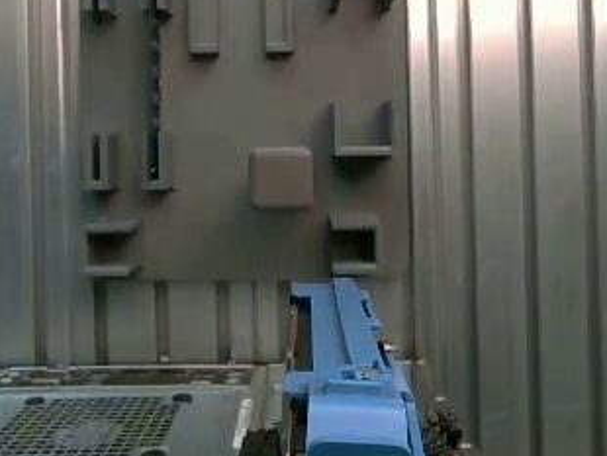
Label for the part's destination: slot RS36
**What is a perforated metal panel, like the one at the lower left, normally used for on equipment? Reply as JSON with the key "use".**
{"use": "letting air flow through while covering what is inside"}

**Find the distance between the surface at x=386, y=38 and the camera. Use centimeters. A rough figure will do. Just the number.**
48

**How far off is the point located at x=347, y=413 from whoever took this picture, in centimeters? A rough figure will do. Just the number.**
13

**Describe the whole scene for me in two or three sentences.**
A dark grey board with raised slots, brackets and a rounded square block sits against a ribbed, silvery metal surface. A bright blue part reaches in from the bottom of the view. At the lower left there is a metal unit with a mesh of small holes.

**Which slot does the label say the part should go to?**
Slot RS36

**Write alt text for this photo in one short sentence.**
A blue plastic part points toward a dark grey board with raised fittings on a ribbed metal surface.

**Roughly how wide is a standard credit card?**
About 8.6 cm

